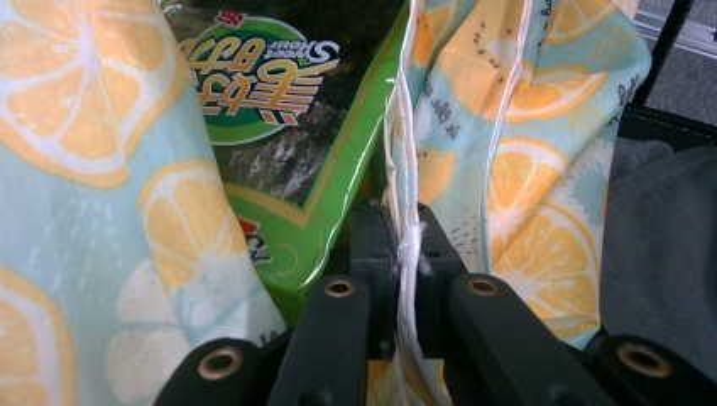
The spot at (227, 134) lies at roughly 11.9 centimeters from the camera.
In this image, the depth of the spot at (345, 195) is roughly 9.2 centimeters.
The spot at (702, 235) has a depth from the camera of 16.9 centimeters.
